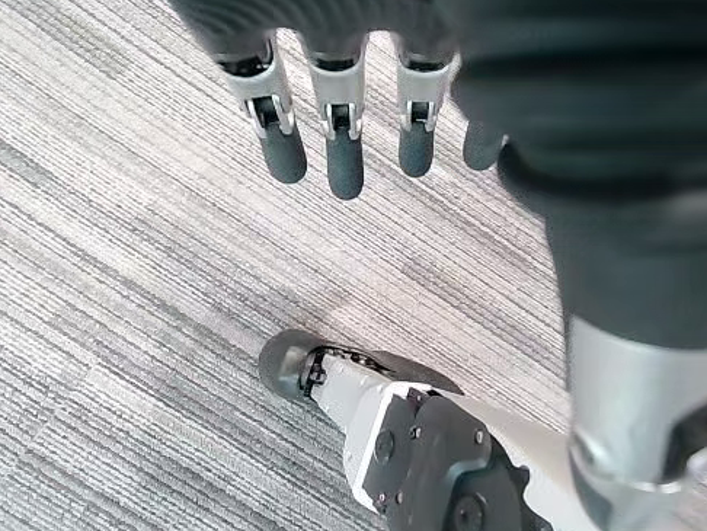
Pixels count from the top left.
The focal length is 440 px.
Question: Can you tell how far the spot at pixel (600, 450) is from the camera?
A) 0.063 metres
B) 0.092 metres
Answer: A

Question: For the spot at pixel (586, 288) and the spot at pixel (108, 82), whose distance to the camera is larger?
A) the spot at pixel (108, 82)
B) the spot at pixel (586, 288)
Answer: A

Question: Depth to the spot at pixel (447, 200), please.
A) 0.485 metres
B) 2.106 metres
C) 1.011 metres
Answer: A

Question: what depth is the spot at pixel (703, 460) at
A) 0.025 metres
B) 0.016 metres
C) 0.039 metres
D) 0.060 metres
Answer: D

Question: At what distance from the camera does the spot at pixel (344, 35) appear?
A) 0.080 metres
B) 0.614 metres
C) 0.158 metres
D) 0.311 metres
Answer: A

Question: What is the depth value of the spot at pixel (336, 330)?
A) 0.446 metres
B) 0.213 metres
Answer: A

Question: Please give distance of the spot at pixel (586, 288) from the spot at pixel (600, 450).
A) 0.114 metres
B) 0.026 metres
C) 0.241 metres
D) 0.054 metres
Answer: B

